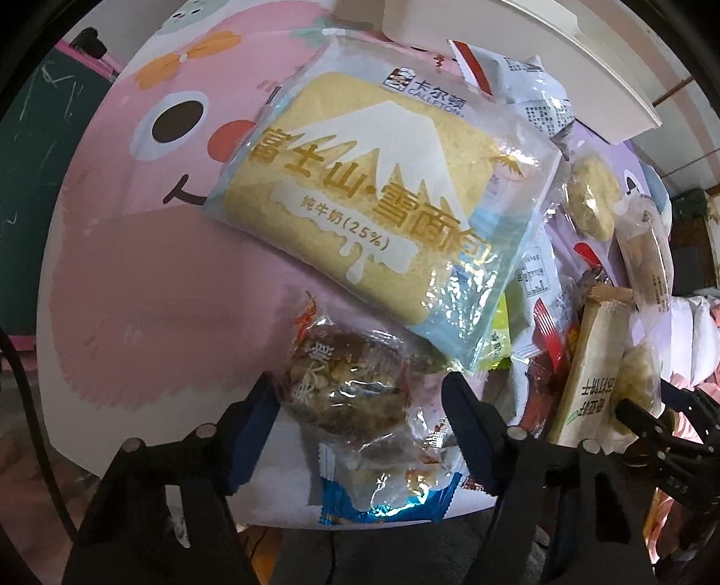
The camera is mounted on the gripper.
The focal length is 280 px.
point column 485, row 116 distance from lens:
10.6 cm
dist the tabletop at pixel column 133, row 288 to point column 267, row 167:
10.2 cm
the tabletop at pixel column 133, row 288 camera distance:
11.6 cm
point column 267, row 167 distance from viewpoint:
9.5 cm
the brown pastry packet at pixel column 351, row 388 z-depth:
9.6 cm
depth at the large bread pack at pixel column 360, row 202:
9.5 cm
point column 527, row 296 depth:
11.9 cm
